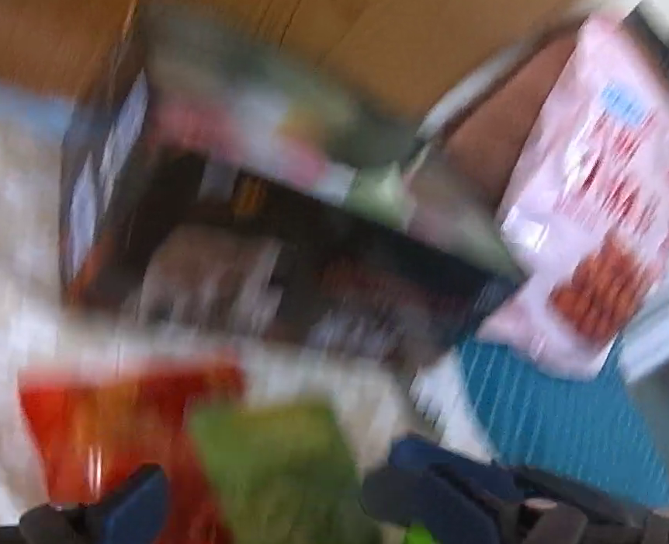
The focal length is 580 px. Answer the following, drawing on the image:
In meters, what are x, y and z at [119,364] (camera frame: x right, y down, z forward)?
(-0.073, 0.031, 0.187)

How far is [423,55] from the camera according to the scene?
0.350 metres

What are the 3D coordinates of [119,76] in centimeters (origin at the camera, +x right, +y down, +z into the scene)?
(-7.8, -7.4, 19.5)

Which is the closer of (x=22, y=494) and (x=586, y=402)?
(x=22, y=494)

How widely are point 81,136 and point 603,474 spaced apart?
0.392 meters

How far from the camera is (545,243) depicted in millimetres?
360

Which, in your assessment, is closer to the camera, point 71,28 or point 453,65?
point 71,28

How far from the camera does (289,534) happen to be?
0.562 ft

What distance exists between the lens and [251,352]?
23.4 centimetres

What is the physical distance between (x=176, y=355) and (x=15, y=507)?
0.286 feet

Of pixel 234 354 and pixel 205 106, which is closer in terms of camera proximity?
pixel 205 106

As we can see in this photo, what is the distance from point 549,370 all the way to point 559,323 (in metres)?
0.043

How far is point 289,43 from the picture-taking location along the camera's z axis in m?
0.325

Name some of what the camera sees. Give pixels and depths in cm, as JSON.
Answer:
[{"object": "teal striped mat", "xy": [545, 428], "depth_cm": 35.0}, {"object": "dark open snack box", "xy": [258, 242], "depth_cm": 19.2}, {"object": "red packet", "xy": [126, 420], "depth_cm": 16.7}, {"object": "pale green packet", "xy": [378, 191], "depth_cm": 22.0}]

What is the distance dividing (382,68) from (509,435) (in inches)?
9.35

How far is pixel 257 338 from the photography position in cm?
23.1

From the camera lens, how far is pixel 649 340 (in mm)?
614

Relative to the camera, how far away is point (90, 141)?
0.670 ft
